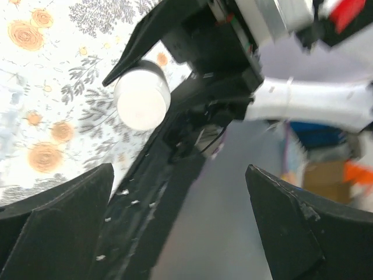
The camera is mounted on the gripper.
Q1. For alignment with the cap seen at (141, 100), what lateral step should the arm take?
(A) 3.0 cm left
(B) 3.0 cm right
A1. (A) 3.0 cm left

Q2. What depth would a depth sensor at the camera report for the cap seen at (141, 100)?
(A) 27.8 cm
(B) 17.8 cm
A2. (B) 17.8 cm

